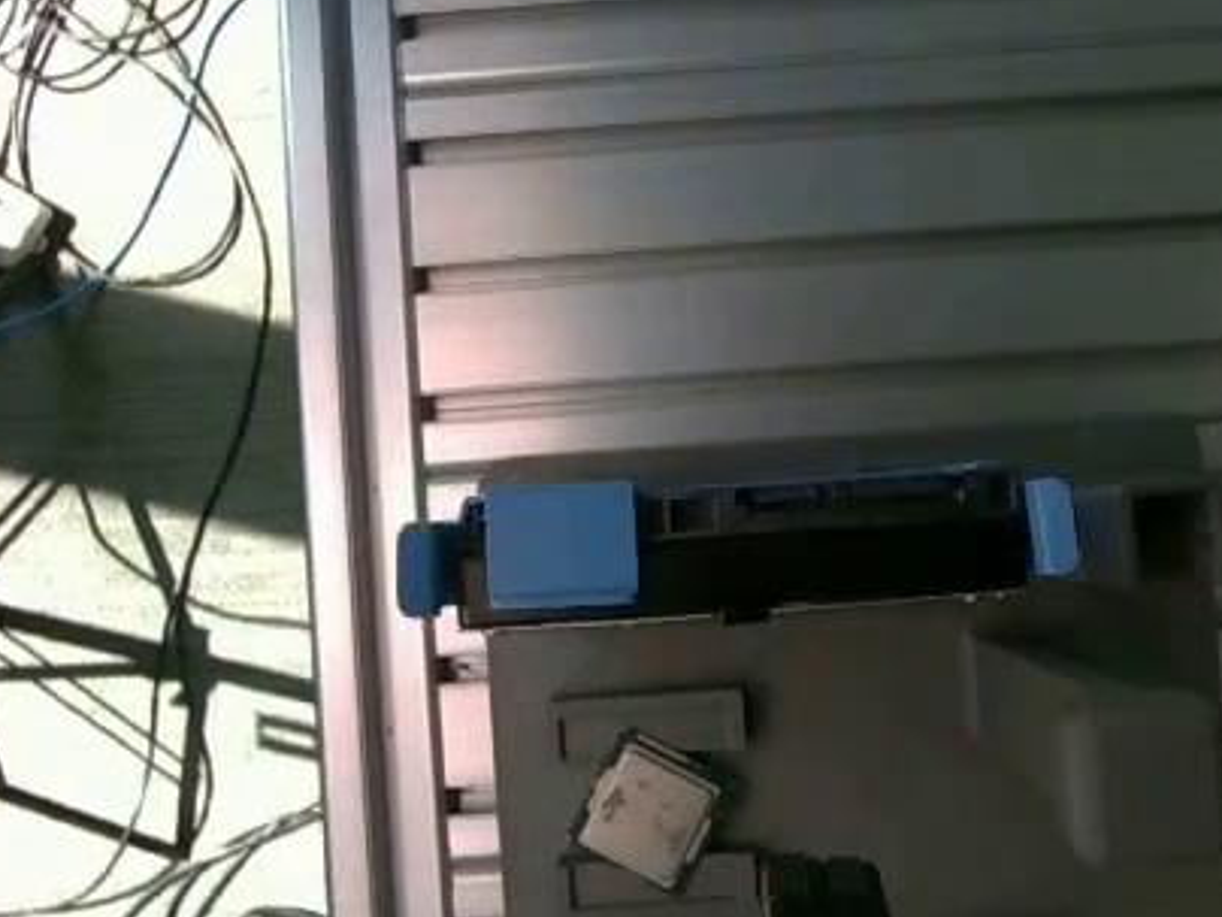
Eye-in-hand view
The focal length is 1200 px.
Estimate the width of the square processor chip: is it above 2 cm?
Yes
To get the disk to the square processor chip, which way does it have to go in the frame: down or up?
Down
To get the square processor chip over to the disk, would it have to move closer to the camera or farther from the camera?
Closer
